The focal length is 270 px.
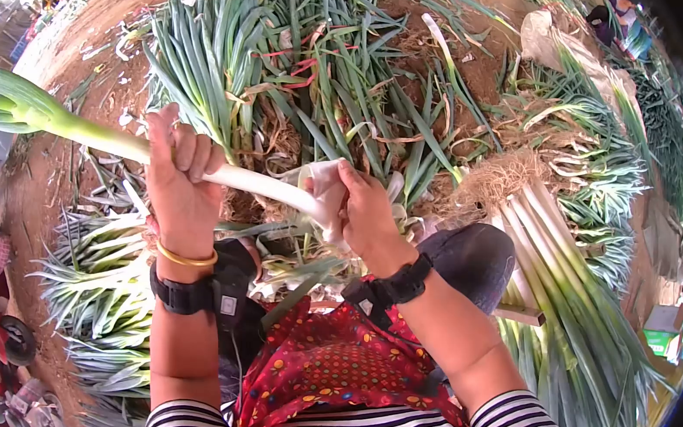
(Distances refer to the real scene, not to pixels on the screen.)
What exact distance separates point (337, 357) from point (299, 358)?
0.059 m

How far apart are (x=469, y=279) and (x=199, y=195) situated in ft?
1.312

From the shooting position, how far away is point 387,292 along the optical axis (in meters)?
0.297

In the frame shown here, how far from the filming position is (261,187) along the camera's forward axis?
10.35 inches

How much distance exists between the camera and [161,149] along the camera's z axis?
17.6 centimetres

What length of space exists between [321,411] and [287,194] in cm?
23.1

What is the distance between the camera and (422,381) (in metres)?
0.309

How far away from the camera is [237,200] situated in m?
0.755

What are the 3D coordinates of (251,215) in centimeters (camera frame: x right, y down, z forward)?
(-27.2, 0.5, 77.5)

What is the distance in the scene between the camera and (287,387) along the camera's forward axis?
0.994 feet

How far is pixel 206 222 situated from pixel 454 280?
38.6 centimetres

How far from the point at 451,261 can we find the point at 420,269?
0.624 feet

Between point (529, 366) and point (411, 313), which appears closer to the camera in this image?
point (411, 313)

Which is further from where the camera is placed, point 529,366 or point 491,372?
point 529,366

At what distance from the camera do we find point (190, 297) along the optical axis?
0.220 metres

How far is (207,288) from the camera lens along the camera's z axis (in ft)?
0.797

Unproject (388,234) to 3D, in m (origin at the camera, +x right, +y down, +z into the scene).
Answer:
(0.051, 0.022, 0.286)

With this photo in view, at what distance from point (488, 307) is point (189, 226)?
0.437 meters

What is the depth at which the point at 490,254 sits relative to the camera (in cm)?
38.4

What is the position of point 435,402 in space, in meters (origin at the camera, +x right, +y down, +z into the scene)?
(0.109, 0.202, 0.223)
